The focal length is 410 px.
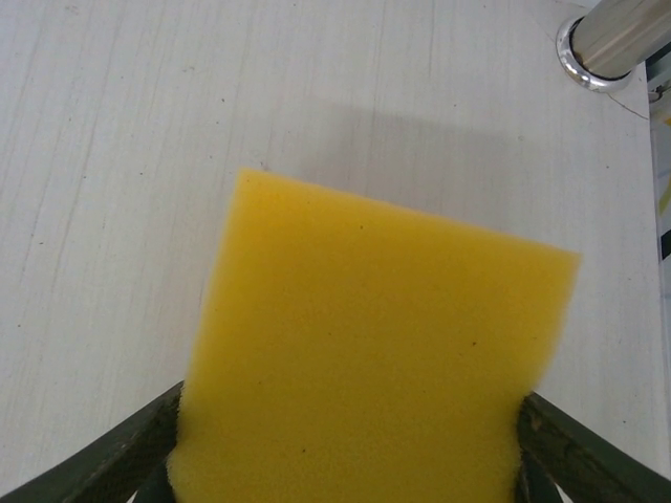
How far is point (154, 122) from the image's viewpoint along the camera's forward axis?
0.389 ft

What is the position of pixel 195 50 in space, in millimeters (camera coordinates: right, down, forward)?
(-44, -62, 125)

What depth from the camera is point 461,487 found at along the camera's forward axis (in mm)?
81

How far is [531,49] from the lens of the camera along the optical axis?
0.144 metres

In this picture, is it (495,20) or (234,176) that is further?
(495,20)

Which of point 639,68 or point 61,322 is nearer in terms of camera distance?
point 61,322

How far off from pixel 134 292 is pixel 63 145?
47 millimetres

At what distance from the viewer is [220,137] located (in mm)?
121

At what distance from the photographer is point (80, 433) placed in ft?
0.329

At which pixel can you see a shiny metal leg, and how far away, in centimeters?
(614, 36), 13.3 centimeters

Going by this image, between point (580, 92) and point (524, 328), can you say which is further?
point (580, 92)

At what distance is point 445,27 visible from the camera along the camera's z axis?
141 millimetres

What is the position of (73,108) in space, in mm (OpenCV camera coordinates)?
(-76, -41, 116)

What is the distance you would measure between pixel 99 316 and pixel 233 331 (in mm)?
52

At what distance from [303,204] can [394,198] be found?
5.4cm

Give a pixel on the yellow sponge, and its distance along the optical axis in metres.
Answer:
(368, 346), 0.079 metres

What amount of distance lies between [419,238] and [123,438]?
62 mm

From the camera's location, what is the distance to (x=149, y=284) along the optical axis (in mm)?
110

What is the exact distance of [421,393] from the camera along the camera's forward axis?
0.263 ft
